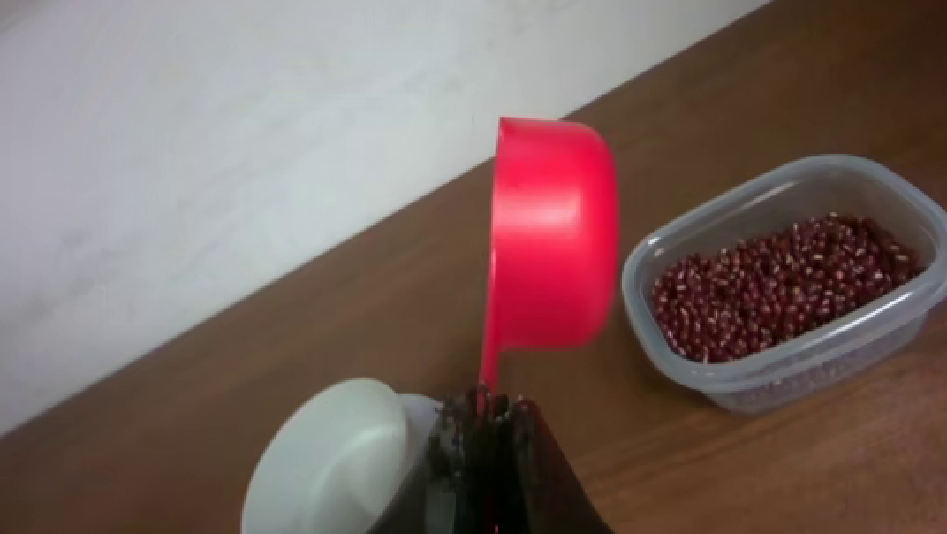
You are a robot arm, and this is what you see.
From this photo, how wide is the bowl seen at column 820, row 184, in centimeters? Just the number.
16.1
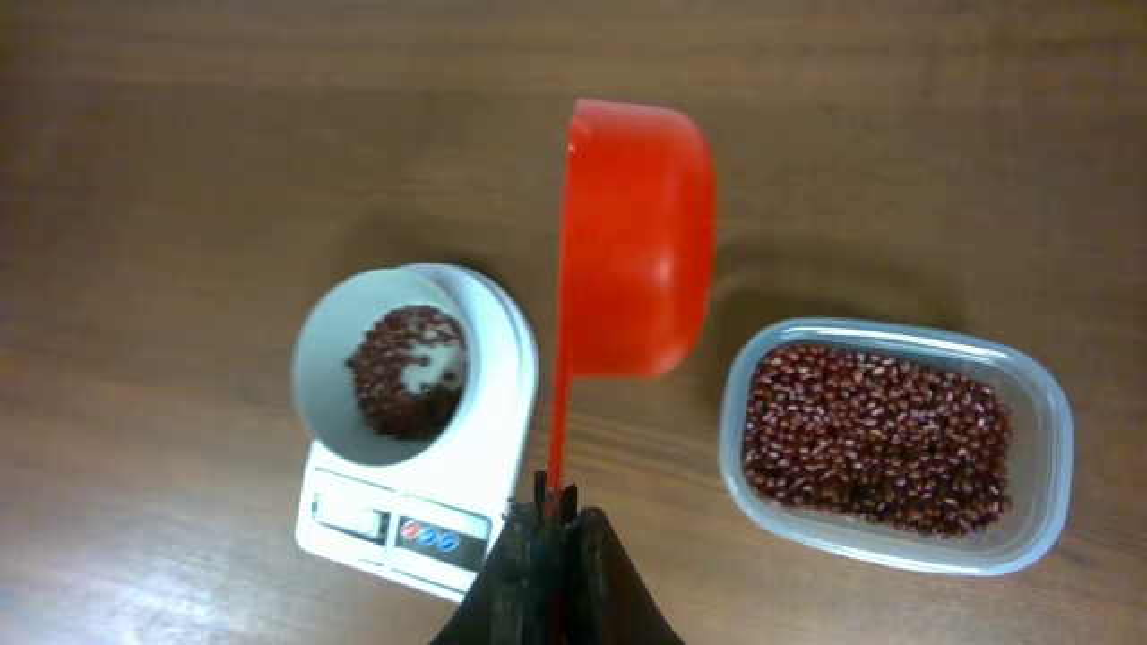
From this photo, how wide is the scale seen at column 400, row 518, in centimeters? Just the number.
14.6
